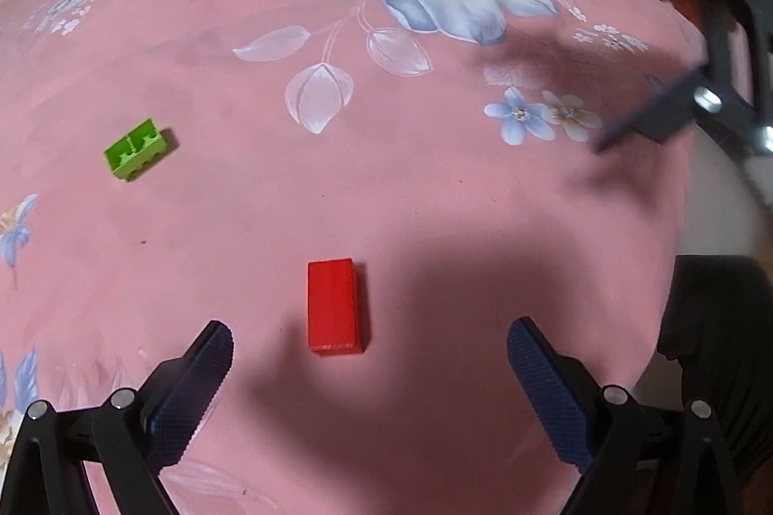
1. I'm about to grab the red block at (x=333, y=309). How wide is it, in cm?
About 2.3 cm, judging by the image.
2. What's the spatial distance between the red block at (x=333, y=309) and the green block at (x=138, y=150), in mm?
It's about 176 mm.
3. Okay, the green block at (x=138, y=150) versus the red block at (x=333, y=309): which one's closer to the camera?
The red block is the nearer one.
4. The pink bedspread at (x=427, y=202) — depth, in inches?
Approximately 6.9 in.
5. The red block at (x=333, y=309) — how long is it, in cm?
It's 4.1 cm long.
